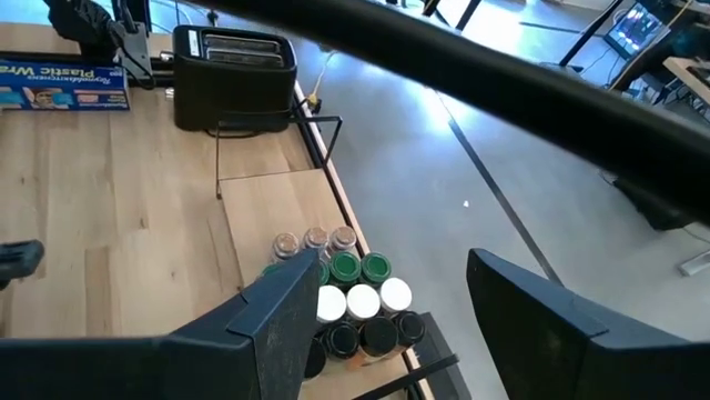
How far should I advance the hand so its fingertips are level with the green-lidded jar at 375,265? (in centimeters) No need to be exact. That'd be 34cm.
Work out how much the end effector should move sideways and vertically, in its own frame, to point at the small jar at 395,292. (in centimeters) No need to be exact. Shift 3cm right and 23cm down.
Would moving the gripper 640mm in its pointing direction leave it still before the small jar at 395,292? No
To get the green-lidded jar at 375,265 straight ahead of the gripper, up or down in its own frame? Move the gripper down.
